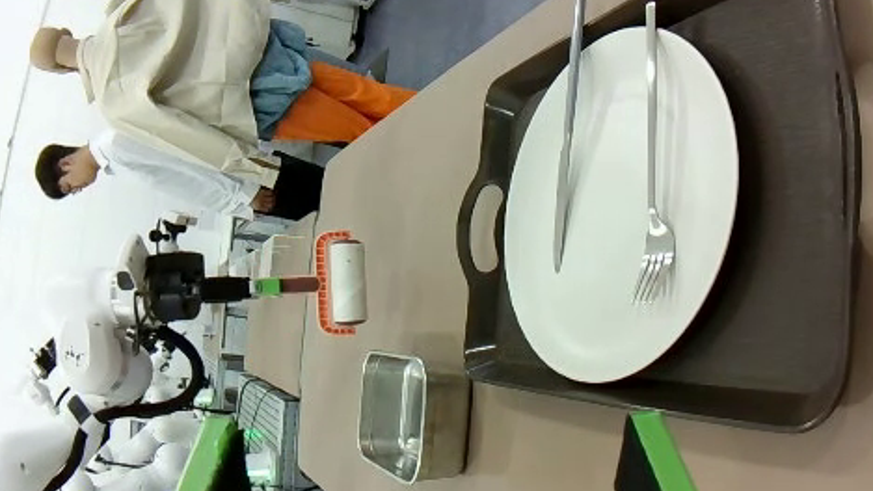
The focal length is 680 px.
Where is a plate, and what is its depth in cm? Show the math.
Location: (585, 328)
Edges: (584, 379), (645, 92)
Apparent span = sqrt((645 - 584)^2 + (379 - 92)^2) = 293 px
Real span: about 21.0 cm
Depth = focal length * real span / apparent span = 680 * 21.0 / 293 = 48.7 cm
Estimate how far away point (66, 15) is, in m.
4.190
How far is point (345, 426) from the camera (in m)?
1.001
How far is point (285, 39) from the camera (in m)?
2.052
